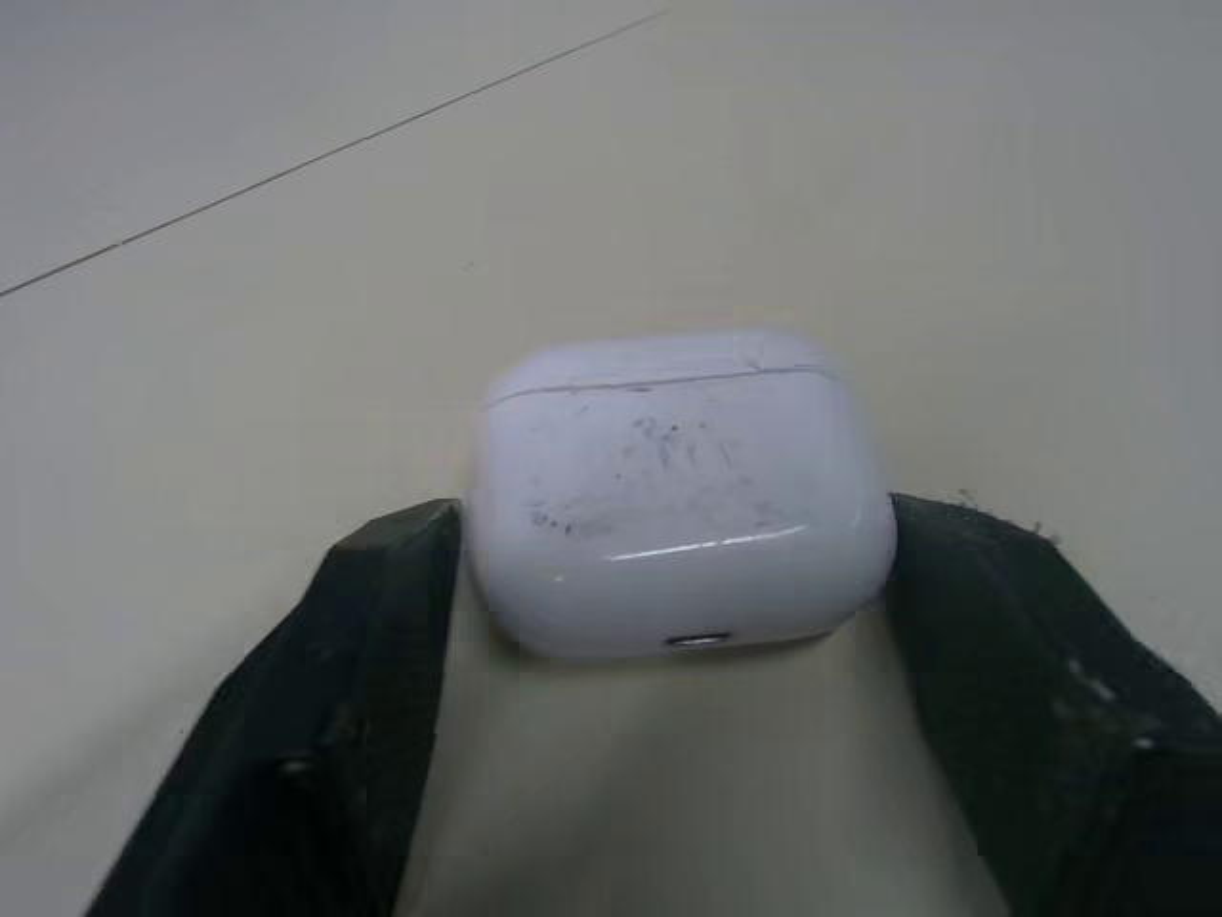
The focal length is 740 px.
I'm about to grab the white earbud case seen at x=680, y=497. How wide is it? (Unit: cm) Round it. Around 5 centimetres across.
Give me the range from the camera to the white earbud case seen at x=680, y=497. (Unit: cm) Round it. Around 8 centimetres.
